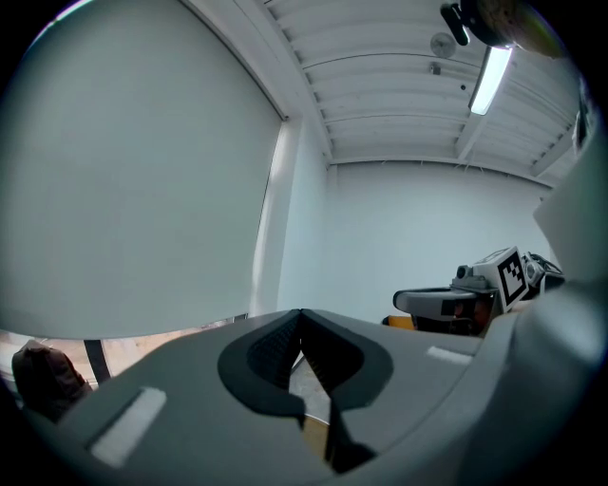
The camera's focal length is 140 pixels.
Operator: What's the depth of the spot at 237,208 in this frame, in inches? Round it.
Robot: 31 inches
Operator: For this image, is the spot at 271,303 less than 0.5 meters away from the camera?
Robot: nope
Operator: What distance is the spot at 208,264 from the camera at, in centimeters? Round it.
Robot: 62 centimeters
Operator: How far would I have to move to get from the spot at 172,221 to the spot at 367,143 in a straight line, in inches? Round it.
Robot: 87 inches
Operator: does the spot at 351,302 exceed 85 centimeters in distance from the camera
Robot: yep
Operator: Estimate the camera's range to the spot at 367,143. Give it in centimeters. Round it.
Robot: 163 centimeters
